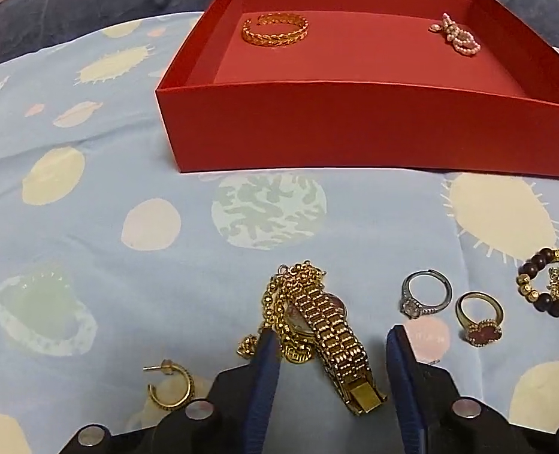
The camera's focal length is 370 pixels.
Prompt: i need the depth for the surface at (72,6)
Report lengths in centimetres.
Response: It's 65.0 cm away.

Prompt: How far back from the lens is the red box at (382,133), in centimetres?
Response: Somewhere near 16.3 cm.

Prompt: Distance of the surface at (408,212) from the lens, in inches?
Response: Somewhere near 6.5 in.

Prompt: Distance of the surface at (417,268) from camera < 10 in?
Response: yep

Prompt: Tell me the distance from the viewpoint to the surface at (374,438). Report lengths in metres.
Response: About 0.106 m.

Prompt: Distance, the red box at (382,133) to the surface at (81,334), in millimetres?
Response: I'd say 158 mm.

